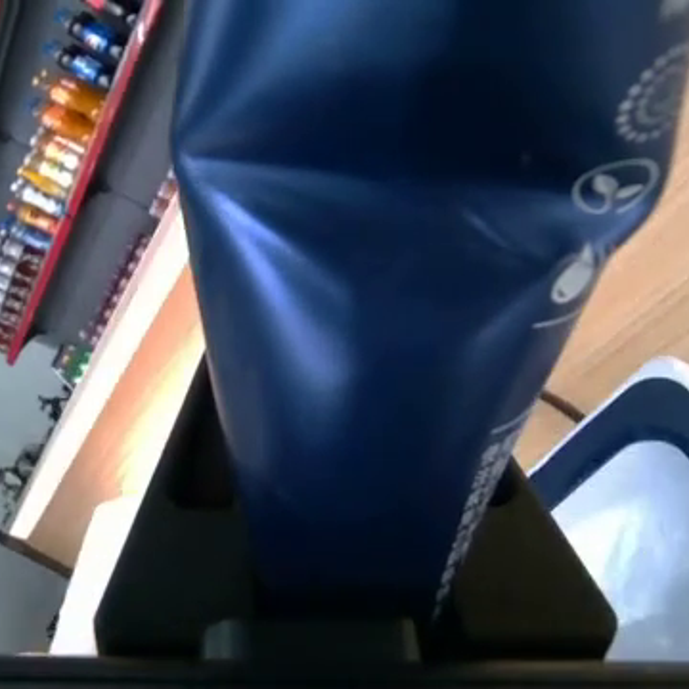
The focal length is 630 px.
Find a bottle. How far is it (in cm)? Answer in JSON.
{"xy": [87, 67], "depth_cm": 187.6}
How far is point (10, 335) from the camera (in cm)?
221.2
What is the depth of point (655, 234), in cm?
28.5
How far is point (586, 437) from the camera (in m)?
0.182
